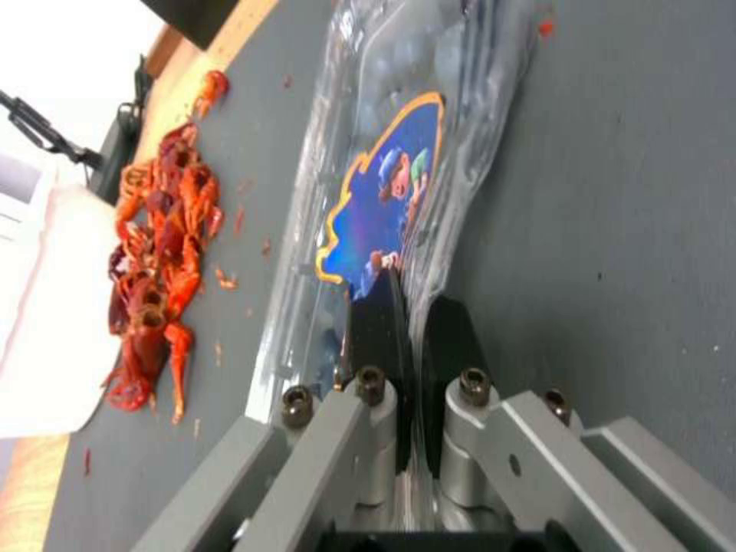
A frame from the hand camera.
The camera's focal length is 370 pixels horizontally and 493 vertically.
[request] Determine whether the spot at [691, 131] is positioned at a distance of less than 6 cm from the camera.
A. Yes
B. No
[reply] B
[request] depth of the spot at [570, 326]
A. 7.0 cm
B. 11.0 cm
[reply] B
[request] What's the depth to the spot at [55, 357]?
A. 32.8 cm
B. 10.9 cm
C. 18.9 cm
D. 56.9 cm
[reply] A
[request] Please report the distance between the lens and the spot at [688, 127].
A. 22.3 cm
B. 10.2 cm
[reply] B
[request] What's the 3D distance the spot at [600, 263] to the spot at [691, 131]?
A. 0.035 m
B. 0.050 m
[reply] A
